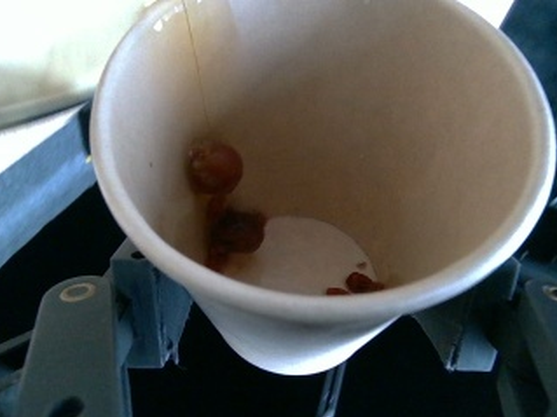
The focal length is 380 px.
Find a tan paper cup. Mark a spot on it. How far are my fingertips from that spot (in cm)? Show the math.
Where the fingertips would meet: at (294, 238), depth ≈ 11.2 cm
Tan paper cup: at (372, 100), depth ≈ 9.5 cm
Forward = object depth − fingertip depth = 9.5 − 11.2 = -1.7 cm
Right of the fingertips ≈ 1.8 cm
Down from the fingertips ≈ -3.6 cm
Distance = √(forward² + right² + down²) = √((-1.7)² + 1.8² + (-3.6)²) = 4.4 cm
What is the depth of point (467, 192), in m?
0.07
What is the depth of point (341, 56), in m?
0.09
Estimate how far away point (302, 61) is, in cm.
9.4
